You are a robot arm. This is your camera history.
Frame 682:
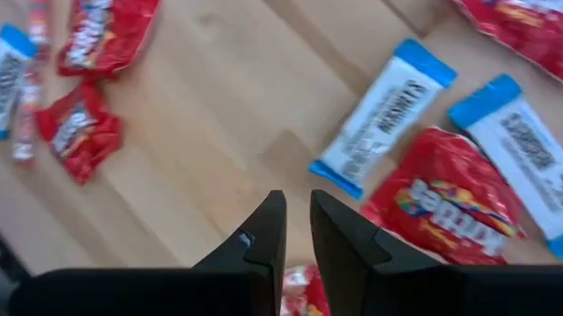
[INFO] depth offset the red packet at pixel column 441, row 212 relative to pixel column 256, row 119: -38 millimeters
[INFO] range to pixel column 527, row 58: 150 millimeters
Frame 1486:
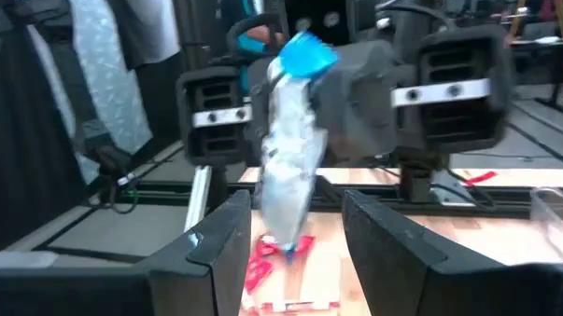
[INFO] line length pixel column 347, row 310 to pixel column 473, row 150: 267 millimeters
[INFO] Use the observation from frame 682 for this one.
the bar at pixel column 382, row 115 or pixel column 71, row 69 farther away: pixel column 71, row 69
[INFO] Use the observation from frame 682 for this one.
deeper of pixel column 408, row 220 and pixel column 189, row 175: pixel column 189, row 175
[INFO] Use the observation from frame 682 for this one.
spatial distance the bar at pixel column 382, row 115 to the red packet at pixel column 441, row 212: 59 millimeters
